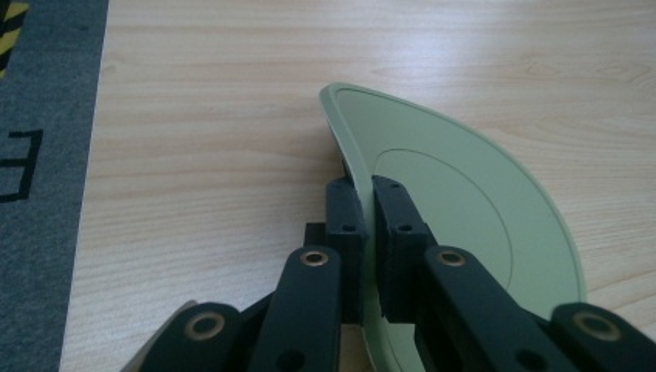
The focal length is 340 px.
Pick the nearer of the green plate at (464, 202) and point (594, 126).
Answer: green plate at (464, 202)
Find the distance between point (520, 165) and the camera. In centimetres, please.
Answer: 18.5
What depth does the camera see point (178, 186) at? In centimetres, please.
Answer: 15.9
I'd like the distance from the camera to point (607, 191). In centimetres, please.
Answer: 20.2
